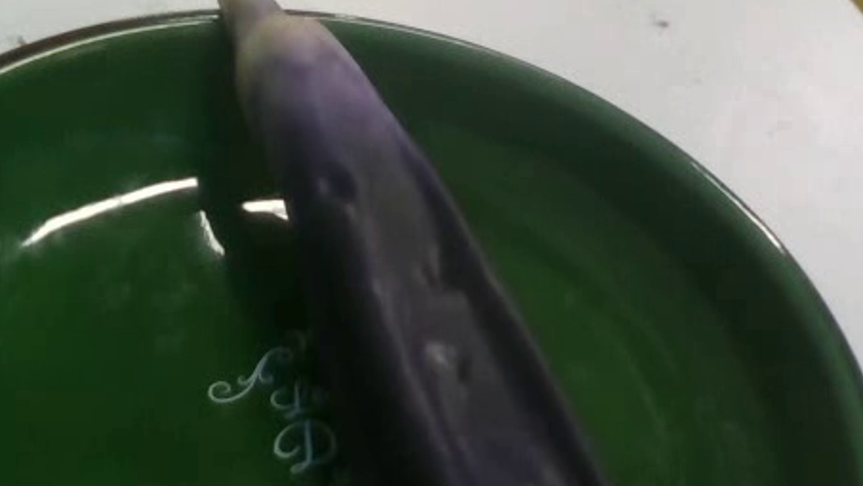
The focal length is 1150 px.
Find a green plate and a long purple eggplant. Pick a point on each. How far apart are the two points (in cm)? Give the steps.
Green plate: at (105, 477), depth: about 23.0 cm
Long purple eggplant: at (448, 397), depth: about 21.6 cm
Offset across the image: about 7.0 cm
Depth offset = 23.0 - 21.6 = 1.4 cm
Total distance = sqrt(offset across the image^2 + depth offset^2) = sqrt(7.0^2 + 1.4^2) = 7.1 cm
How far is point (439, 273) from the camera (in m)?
0.23
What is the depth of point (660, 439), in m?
0.27
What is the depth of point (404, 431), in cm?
21.4
